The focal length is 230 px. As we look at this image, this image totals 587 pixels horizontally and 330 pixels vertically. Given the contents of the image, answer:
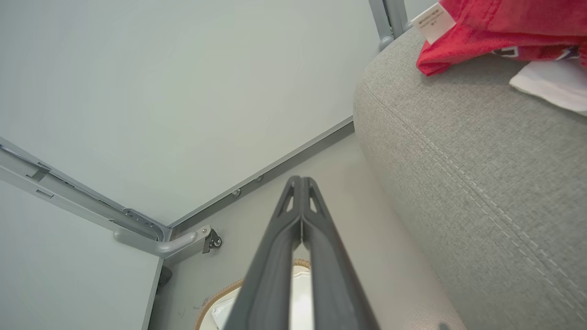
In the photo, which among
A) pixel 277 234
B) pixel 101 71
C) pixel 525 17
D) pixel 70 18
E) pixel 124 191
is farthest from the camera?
pixel 124 191

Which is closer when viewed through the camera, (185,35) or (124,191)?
(185,35)

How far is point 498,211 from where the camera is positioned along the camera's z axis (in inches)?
5.94

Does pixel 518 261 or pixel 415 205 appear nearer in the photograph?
pixel 518 261

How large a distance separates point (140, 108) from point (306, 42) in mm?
451

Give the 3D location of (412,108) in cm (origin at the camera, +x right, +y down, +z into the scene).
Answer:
(12.7, -5.9, 23.7)

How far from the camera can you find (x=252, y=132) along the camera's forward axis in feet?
2.193

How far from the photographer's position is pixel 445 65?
21.0 centimetres

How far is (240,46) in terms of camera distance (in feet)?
1.713

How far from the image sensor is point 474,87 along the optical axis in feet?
0.634

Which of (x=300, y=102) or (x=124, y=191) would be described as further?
(x=124, y=191)

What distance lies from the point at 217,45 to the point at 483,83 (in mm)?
511

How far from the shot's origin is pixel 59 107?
20.55 inches

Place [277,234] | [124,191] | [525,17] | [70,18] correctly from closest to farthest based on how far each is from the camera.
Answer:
[277,234] → [525,17] → [70,18] → [124,191]

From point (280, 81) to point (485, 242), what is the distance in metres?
0.541

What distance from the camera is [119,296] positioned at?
0.581 metres

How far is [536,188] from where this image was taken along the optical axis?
0.136m

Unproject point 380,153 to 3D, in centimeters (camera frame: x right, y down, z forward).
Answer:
(11.3, -1.4, 29.2)

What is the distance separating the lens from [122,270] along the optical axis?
2.040ft

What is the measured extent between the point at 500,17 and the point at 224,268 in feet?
2.529

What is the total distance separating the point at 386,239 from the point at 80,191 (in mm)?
875

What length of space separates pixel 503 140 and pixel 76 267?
832mm

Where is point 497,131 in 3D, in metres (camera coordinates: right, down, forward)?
(0.155, -0.025, 0.166)
